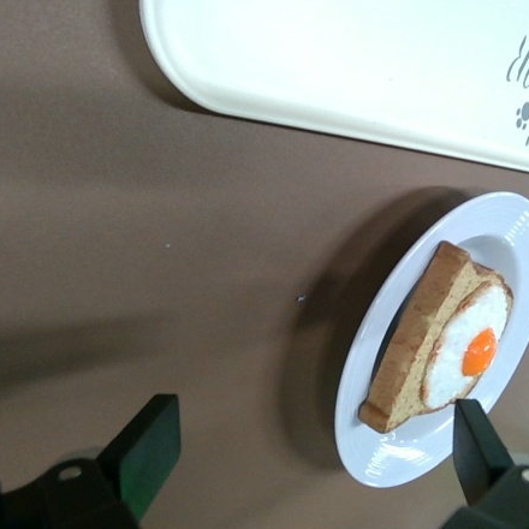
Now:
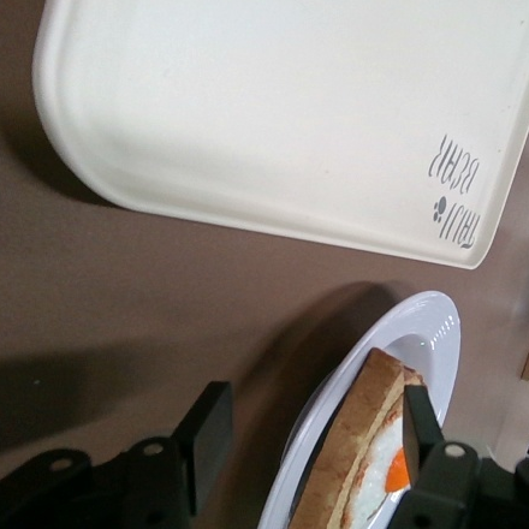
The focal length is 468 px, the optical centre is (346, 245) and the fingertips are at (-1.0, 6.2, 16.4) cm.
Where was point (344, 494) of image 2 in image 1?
[419, 367]
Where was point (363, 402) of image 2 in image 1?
[432, 287]
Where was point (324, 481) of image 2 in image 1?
[398, 352]
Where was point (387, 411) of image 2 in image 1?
[460, 301]
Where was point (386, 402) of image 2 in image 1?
[454, 288]
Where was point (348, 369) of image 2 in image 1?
[416, 256]
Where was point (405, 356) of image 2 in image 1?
[484, 257]
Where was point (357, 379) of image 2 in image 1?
[428, 268]
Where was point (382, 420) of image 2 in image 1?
[455, 308]
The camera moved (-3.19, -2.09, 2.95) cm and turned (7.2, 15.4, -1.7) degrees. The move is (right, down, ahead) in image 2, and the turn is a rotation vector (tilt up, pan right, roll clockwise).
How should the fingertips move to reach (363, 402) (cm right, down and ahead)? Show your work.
Same point in image 1: (432, 287)
Lens distortion: small
With the camera's turn undone = (432, 287) rotated by (-7.2, -15.4, 1.7) degrees = (303, 347)
Disparity in x = 303 − 363 = -60 px
Pixels from centre = 303 − 346 = -43 px
Depth = (focal length × move right − pixels from centre × move ahead) ÷ disparity = (468 × (-3.19) − (-43) × 2.95) ÷ (-60) = (-1492.92 − (-126.85)) ÷ (-60) = -1366.07 ÷ (-60) = 22.8 cm
Right of the camera = (x − centre x) × depth ÷ focal length = (363 − 346) × 22.8 ÷ 468 = 0.8 cm
Down from the camera = (y − centre y) × depth ÷ focal length = (402 − 245) × 22.8 ÷ 468 = 7.6 cm
Offset = (right, down, depth) − fingertips = (0.8, 7.6, 22.8) − (-1.0, 6.2, 16.4) = (1.8, 1.4, 6.4) cm
Between the fingers? no
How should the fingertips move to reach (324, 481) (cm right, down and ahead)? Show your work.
Same point in image 1: (398, 352)
Lens distortion: small
With the camera's turn undone = (398, 352) rotated by (-7.2, -15.4, 1.7) degrees = (267, 417)
Disparity in y = 417 − 481 = -64 px
Pixels from centre = 417 − 245 = 172 px
Depth = (focal length × move down − pixels from centre × move ahead) ÷ disparity = (468 × (-2.09) − 172 × 2.95) ÷ (-64) = (-978.12 − 507.4) ÷ (-64) = -1485.52 ÷ (-64) = 23.2 cm
Right of the camera = (x − centre x) × depth ÷ focal length = (324 − 346) × 23.2 ÷ 468 = -1.1 cm
Down from the camera = (y − centre y) × depth ÷ focal length = (481 − 245) × 23.2 ÷ 468 = 11.7 cm
Offset = (right, down, depth) − fingertips = (-1.1, 11.7, 23.2) − (-1.0, 6.2, 16.4) = (-0.1, 5.5, 6.8) cm
Between the fingers? no
